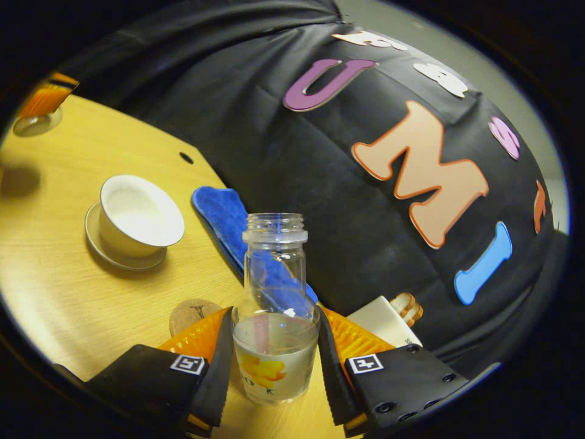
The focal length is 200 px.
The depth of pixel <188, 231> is 297 millimeters.
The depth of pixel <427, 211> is 413 millimeters.
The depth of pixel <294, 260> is 111 millimeters.
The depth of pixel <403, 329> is 241 millimeters.
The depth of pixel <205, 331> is 92 millimeters.
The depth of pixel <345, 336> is 92 millimeters.
